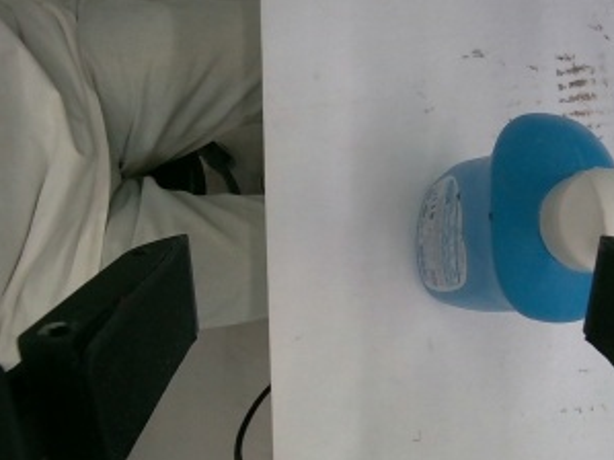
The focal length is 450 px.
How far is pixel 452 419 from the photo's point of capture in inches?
11.97

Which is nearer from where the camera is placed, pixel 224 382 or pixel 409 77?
pixel 409 77

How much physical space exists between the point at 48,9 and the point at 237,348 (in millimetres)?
698

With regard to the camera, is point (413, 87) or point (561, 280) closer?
point (561, 280)

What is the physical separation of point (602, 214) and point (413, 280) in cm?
20.0

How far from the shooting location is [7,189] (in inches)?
15.21

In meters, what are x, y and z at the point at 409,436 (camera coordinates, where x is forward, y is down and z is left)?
(0.305, 0.144, -0.072)

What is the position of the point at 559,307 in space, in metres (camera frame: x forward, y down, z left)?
(0.153, 0.028, -0.091)

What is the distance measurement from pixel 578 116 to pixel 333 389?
271 millimetres

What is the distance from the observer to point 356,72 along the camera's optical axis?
332mm

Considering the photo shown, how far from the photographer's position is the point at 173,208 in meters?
0.47

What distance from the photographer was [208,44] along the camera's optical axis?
1.564ft

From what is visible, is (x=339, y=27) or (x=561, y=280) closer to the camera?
(x=561, y=280)

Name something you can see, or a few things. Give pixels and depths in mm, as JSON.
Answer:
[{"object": "bottle", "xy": [489, 231], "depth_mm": 164}]

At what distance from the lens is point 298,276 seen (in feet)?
1.05

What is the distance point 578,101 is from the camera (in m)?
0.32

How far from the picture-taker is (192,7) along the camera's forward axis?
48.7 cm

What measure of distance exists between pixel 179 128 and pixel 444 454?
416 mm
